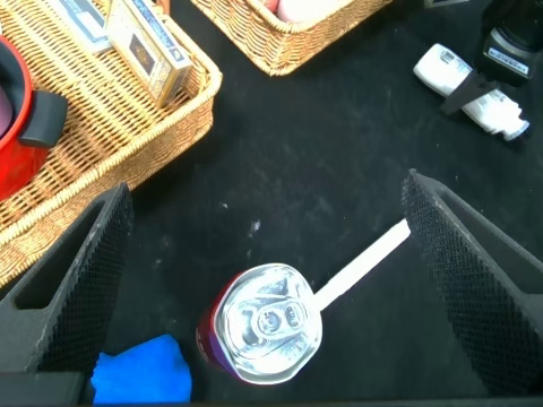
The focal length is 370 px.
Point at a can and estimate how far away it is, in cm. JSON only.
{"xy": [260, 326], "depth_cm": 16.9}
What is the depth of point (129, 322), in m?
0.298
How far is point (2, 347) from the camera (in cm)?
6.6
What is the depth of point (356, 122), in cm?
41.0
